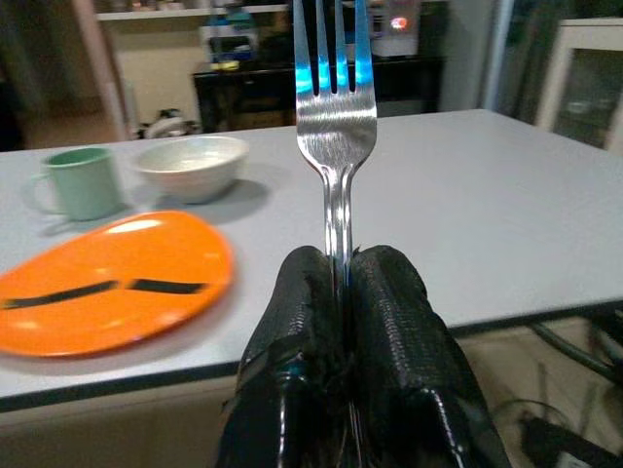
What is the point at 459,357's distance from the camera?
0.06 meters

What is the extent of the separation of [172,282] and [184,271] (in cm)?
1.7

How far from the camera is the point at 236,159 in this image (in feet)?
1.68

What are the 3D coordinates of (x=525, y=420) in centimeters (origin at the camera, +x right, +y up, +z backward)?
(56.1, -49.8, -103.0)

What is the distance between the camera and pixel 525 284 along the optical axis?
1.200ft

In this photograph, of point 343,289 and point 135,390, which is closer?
point 343,289

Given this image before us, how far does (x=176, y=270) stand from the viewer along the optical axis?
15.24 inches

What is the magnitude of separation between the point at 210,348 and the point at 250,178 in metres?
0.35

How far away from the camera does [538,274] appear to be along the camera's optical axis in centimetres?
37.8

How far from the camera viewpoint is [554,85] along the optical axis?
1177mm

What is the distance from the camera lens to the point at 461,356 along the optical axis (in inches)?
2.46

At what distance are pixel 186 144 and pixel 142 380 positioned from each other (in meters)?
0.40

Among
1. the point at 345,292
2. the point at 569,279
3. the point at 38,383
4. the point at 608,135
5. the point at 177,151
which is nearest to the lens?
the point at 345,292

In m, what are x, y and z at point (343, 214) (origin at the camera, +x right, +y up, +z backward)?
(0.009, 0.004, -0.105)

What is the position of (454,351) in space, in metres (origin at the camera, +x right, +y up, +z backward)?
(0.023, -0.019, -0.062)

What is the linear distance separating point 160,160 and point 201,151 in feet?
0.20

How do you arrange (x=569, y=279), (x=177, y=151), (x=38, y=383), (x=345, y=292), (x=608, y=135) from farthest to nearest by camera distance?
(x=608, y=135)
(x=177, y=151)
(x=569, y=279)
(x=38, y=383)
(x=345, y=292)

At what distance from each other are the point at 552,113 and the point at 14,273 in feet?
4.53

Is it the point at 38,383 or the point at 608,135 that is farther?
the point at 608,135

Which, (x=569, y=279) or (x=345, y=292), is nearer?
(x=345, y=292)

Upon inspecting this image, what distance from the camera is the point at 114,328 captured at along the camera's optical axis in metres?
0.32

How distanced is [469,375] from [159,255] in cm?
39.7

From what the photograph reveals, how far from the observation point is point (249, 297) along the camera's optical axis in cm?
35.2
